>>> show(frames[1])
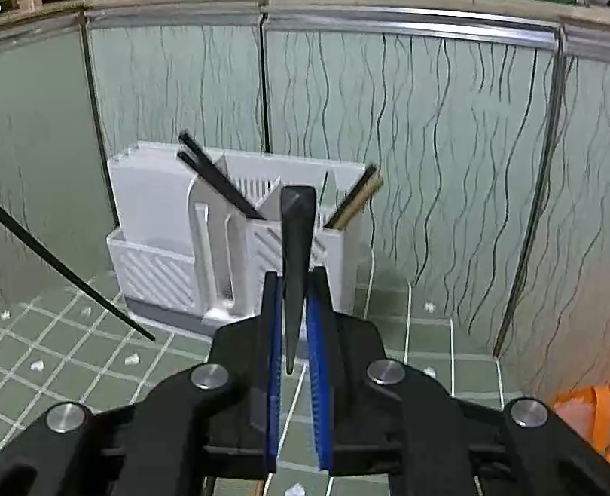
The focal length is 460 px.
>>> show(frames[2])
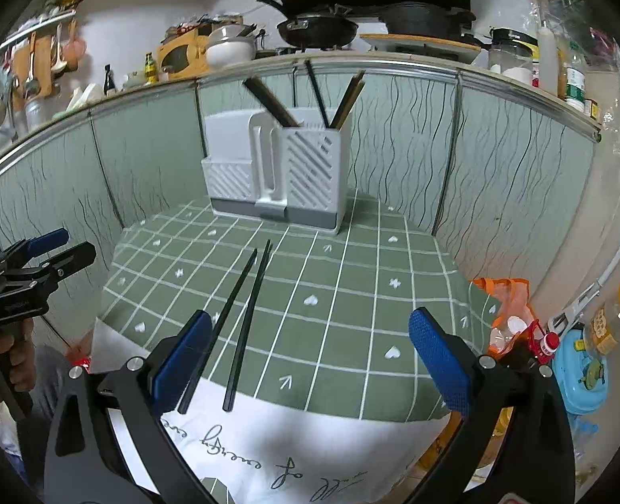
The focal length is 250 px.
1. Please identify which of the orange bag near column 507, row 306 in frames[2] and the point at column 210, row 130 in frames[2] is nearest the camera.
point at column 210, row 130 in frames[2]
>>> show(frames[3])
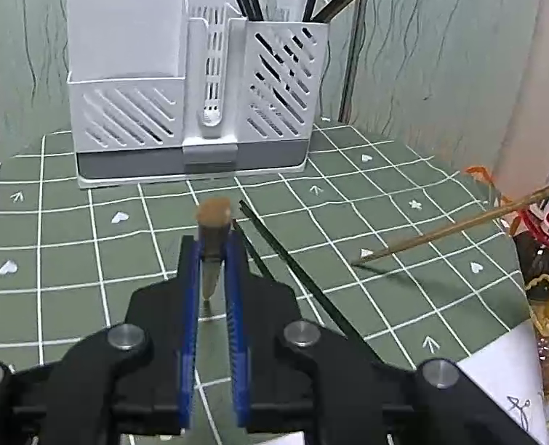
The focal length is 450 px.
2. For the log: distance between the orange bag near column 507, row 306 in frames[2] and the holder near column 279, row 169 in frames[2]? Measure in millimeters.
659
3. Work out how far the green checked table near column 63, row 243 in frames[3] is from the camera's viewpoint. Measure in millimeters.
342
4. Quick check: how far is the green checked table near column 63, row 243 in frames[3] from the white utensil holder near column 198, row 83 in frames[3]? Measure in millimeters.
185
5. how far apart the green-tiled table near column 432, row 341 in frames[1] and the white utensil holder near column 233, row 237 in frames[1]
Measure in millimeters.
241
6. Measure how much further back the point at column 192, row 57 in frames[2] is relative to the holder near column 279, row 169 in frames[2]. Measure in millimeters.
455
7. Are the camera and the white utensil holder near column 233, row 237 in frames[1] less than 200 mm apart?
no
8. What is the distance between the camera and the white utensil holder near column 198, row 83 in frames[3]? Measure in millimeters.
384
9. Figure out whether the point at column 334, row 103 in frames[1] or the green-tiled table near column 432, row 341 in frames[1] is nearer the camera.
green-tiled table near column 432, row 341 in frames[1]
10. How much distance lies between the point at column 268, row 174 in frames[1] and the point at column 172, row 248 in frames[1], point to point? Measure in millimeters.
117
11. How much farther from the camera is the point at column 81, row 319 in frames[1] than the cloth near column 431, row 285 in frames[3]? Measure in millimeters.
127
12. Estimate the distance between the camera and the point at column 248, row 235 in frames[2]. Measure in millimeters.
385
